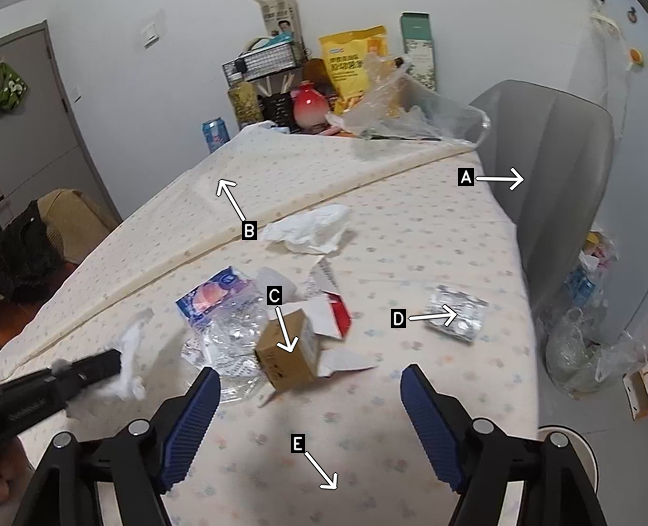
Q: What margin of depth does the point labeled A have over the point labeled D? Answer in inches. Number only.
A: 16.5
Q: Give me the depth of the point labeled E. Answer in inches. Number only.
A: 5.2
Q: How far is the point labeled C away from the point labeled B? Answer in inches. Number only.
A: 19.0
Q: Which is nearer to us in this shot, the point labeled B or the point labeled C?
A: point labeled C
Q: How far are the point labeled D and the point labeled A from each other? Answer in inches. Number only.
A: 25.4
